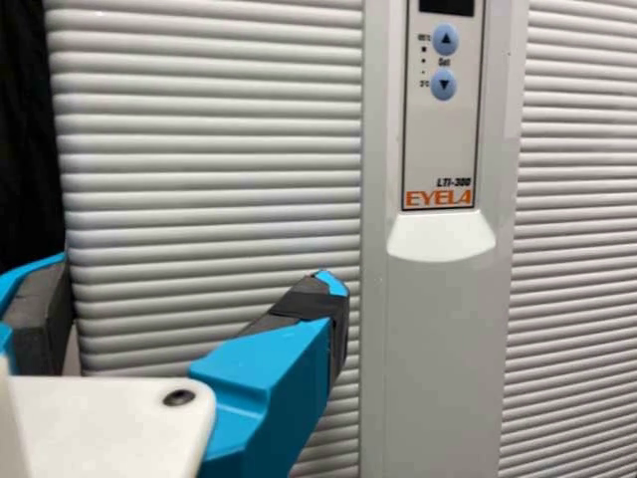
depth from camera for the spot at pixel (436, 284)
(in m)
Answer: 0.220 m
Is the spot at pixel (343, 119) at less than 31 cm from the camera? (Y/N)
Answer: Y
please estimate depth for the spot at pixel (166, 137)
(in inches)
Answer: 7.1 in
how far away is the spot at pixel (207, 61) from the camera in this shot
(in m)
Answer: 0.179 m
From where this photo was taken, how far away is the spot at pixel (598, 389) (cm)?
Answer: 26.3 cm
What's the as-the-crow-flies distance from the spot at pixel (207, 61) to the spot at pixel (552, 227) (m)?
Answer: 0.188 m
